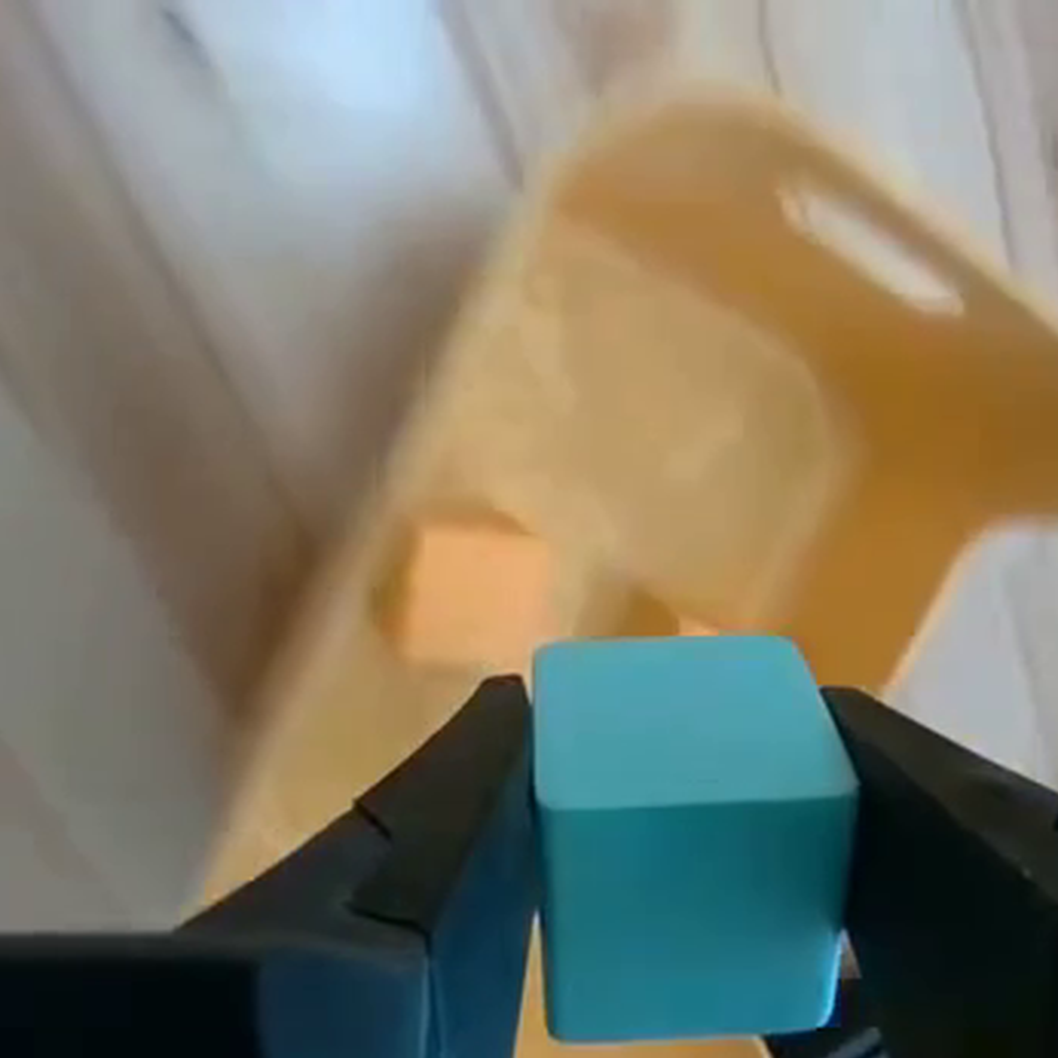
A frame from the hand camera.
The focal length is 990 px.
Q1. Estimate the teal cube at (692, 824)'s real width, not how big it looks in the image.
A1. Around 2.8 cm across.

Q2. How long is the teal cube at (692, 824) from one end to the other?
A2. It measures roughly 4.1 cm.

